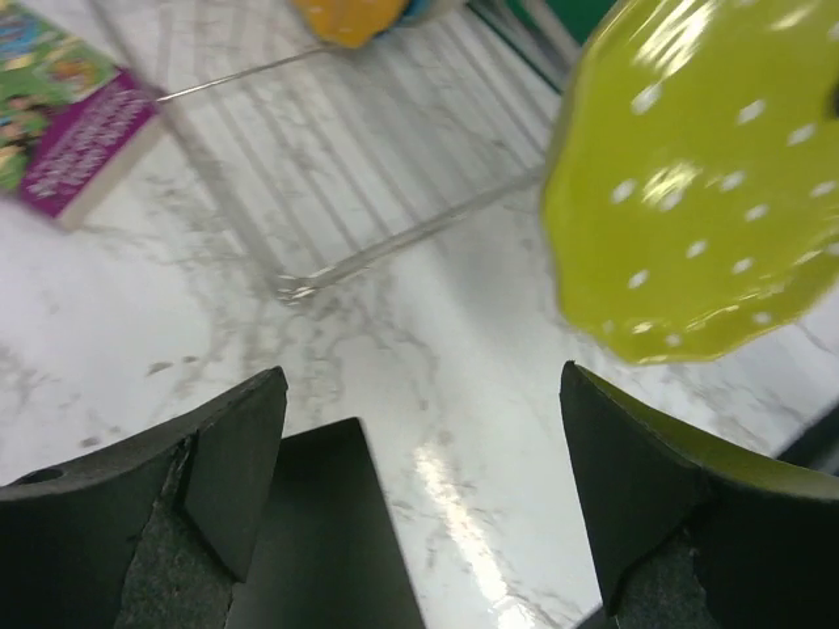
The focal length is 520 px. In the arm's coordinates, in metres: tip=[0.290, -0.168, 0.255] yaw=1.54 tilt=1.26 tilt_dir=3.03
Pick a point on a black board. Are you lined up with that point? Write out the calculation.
Black board: at (329, 526)
Going straight down, the gripper lands at: (342, 460)
Error right in the picture ≈ -0.007 m
Error up in the picture ≈ -0.044 m
Picture right, in the arm's axes = (cos(yaw), sin(yaw)) = (cos(1.54), sin(1.54)) = (0.031, 1.000)
Picture up, in the arm's axes = (-sin(yaw), cos(yaw)) = (-1.000, 0.031)
Move = error right × picture right + error up × picture up = -0.007 × (0.031, 1.000) + (-0.044) × (-1.000, 0.031) = (0.044, -0.008) m
Target = tip + move = (0.290, -0.168) + (0.044, -0.008) = (0.334, -0.176) m
Length of the move = √(0.044² + (-0.008)²) = 0.045 m
Lined up (within 0.02 m)? 0.045 ≥ 0.02, so no
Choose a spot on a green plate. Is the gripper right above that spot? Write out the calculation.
Green plate: at (688, 184)
Going straight down, the gripper lands at: (342, 460)
Error right in the picture ≈ 0.117 m
Error up in the picture ≈ 0.093 m
Picture right, in the arm's axes = (cos(yaw), sin(yaw)) = (cos(1.54), sin(1.54)) = (0.031, 1.000)
Picture up, in the arm's axes = (-sin(yaw), cos(yaw)) = (-1.000, 0.031)
Move = error right × picture right + error up × picture up = 0.117 × (0.031, 1.000) + 0.093 × (-1.000, 0.031) = (-0.089, 0.120) m
Target = tip + move = (0.290, -0.168) + (-0.089, 0.120) = (0.201, -0.048) m
Length of the move = √((-0.089)² + 0.120²) = 0.149 m
Lined up (within 0.02 m)? 0.149 ≥ 0.02, so no
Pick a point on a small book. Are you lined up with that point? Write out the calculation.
Small book: at (72, 118)
Going straight down, the gripper lands at: (342, 460)
Error right in the picture ≈ -0.213 m
Error up in the picture ≈ 0.233 m
Picture right, in the arm's axes = (cos(yaw), sin(yaw)) = (cos(1.54), sin(1.54)) = (0.031, 1.000)
Picture up, in the arm's axes = (-sin(yaw), cos(yaw)) = (-1.000, 0.031)
Move = error right × picture right + error up × picture up = -0.213 × (0.031, 1.000) + 0.233 × (-1.000, 0.031) = (-0.240, -0.206) m
Target = tip + move = (0.290, -0.168) + (-0.240, -0.206) = (0.050, -0.374) m
Length of the move = √((-0.240)² + (-0.206)²) = 0.316 m
Lined up (within 0.02 m)? 0.316 ≥ 0.02, so no
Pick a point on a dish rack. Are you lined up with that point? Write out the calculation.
Dish rack: at (382, 157)
Going straight down, the gripper lands at: (342, 460)
Error right in the picture ≈ 0.019 m
Error up in the picture ≈ 0.263 m
Picture right, in the arm's axes = (cos(yaw), sin(yaw)) = (cos(1.54), sin(1.54)) = (0.031, 1.000)
Picture up, in the arm's axes = (-sin(yaw), cos(yaw)) = (-1.000, 0.031)
Move = error right × picture right + error up × picture up = 0.019 × (0.031, 1.000) + 0.263 × (-1.000, 0.031) = (-0.262, 0.027) m
Target = tip + move = (0.290, -0.168) + (-0.262, 0.027) = (0.028, -0.141) m
Length of the move = √((-0.262)² + 0.027²) = 0.263 m
Lined up (within 0.02 m)? 0.263 ≥ 0.02, so no
